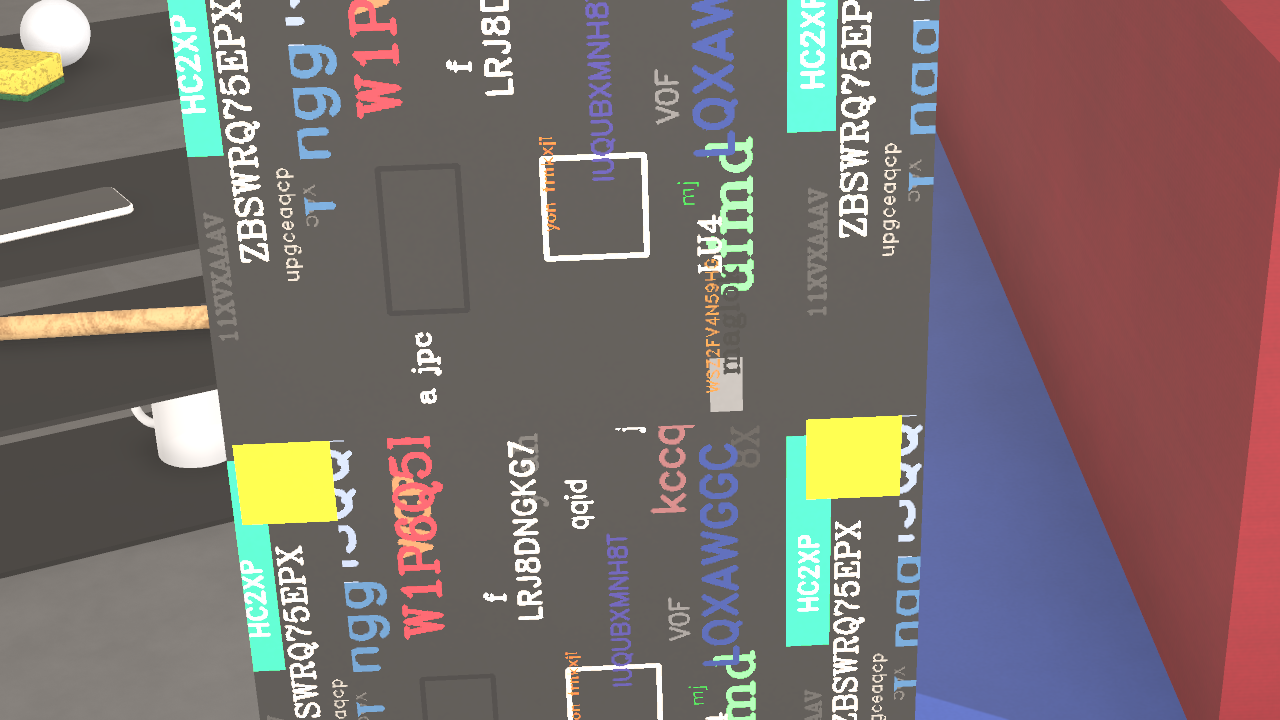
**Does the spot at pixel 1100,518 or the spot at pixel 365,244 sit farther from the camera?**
Between the spot at pixel 1100,518 and the spot at pixel 365,244, the greater distance from the camera belongs to the spot at pixel 1100,518.

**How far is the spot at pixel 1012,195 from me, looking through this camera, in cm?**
Along the camera's viewing axis, the spot at pixel 1012,195 is 50.6 cm out.

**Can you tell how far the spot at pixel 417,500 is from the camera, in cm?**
The camera's distance to the spot at pixel 417,500 comes out to 27.4 cm.

